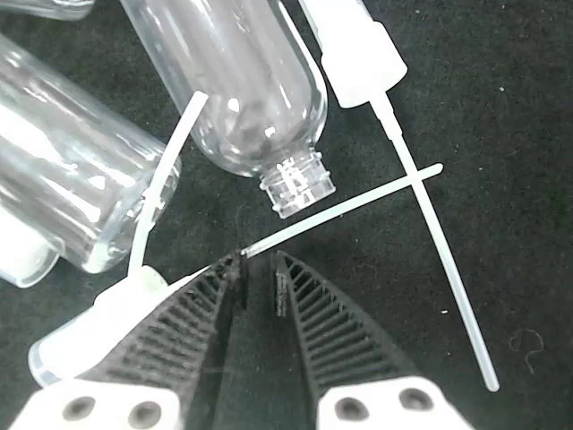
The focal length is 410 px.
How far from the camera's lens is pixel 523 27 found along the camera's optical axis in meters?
0.15

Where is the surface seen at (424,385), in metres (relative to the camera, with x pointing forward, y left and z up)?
(0.077, -0.027, -0.033)

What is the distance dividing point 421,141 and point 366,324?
0.250 feet

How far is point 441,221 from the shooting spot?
0.14 metres

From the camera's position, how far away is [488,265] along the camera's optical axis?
141 millimetres

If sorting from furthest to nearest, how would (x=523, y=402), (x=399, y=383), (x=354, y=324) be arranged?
(x=523, y=402) > (x=354, y=324) > (x=399, y=383)

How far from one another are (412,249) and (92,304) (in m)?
0.11

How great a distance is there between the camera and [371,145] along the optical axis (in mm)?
144

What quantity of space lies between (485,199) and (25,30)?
0.17 m

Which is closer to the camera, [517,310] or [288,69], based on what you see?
[288,69]

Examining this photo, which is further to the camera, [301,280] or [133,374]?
[301,280]

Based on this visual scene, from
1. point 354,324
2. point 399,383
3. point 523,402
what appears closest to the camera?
point 399,383

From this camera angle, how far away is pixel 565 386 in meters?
0.14

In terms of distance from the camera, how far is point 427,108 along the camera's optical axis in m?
0.15

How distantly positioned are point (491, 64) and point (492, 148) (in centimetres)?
3.1

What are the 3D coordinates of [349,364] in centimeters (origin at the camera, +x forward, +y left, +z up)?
(8.7, -1.5, -3.3)

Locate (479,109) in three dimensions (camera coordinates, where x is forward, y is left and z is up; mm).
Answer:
(146, -71, 36)

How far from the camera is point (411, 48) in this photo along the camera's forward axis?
0.485 feet

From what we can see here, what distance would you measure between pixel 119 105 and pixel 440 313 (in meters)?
0.13

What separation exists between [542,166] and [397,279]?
6.6 centimetres

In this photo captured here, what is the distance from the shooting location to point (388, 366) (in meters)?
0.09

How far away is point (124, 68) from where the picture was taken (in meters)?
0.14

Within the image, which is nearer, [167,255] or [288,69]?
[288,69]
